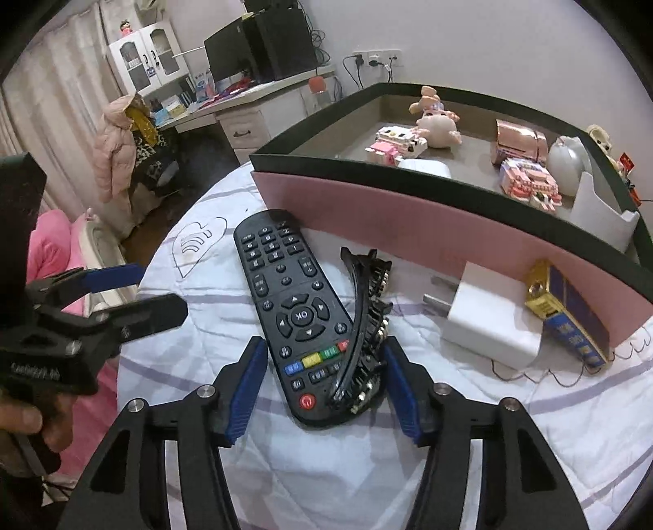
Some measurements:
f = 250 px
> Trading the positions of the black remote and the white charger block at (490, 321), which of them, the white charger block at (490, 321) or the black remote, moves to the left?
the white charger block
> To slide the white charger block at (490, 321) away from the black remote, which way do I push it, left or right, from the camera's view?
right
